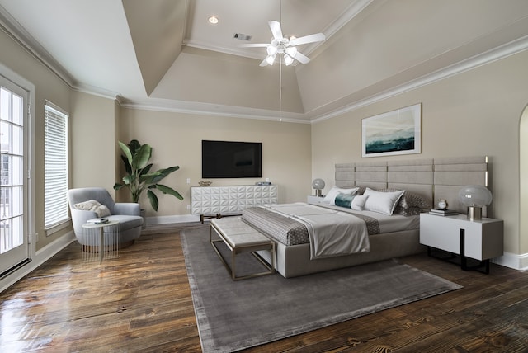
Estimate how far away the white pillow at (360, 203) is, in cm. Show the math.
Edges: (351, 208), (368, 195)
Actual span ≈ 35.8 cm
Span in pixels = √((368 - 351)² + (208 - 195)²) = 21 px
Focal length ≈ 250 px
Distance from the camera = focal length × actual span / span in pixels = 250 × 35.8 / 21 = 426.2 cm
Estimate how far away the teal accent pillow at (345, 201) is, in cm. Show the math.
Edges: (334, 198), (351, 202)
Actual span ≈ 30.9 cm
Span in pixels = √((351 - 334)² + (202 - 198)²) = 17 px
Distance from the camera = focal length × actual span / span in pixels = 250 × 30.9 / 17 = 454.4 cm
